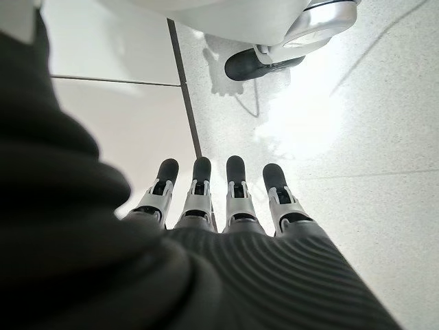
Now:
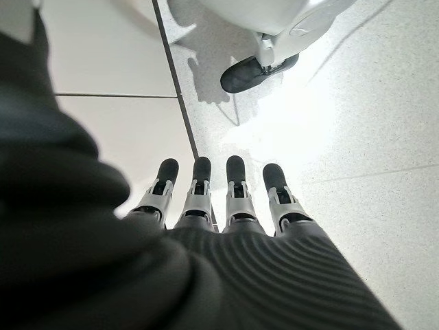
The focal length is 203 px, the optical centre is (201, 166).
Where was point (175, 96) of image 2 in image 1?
[179, 85]
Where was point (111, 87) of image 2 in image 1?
[113, 73]
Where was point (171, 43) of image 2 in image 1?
[178, 31]
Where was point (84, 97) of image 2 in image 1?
[86, 82]
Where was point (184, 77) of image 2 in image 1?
[190, 66]
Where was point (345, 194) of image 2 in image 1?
[341, 192]
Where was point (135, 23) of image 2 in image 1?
[142, 10]
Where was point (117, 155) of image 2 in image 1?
[115, 138]
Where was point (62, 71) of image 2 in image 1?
[66, 56]
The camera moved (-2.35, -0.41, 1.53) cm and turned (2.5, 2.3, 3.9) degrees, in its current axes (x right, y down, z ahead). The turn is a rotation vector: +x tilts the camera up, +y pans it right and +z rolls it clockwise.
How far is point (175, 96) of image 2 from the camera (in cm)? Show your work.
Same point in image 1: (179, 85)
Lens distortion: small
With the camera's turn undone = (179, 85) rotated by (-2.5, -2.3, -3.9) degrees = (166, 97)
Disparity in x = 166 - 175 = -9 px, too small to triangulate
Depth ~ 45.7 cm
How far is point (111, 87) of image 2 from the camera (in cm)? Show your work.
Same point in image 1: (113, 73)
Lens distortion: small
With the camera's turn undone = (113, 73) rotated by (-2.5, -2.3, -3.9) degrees = (99, 88)
Disparity in x = 99 - 111 = -12 px
Pixels from centre = 99 - 201 = -102 px
Depth = (focal length * move right - pixels from centre * move ahead) / disparity = (203 * (-2.35) - (-102) * 1.53) / (-12) = (-477.05 - (-156.06)) / (-12) = -320.99 / (-12) = 26.7 cm
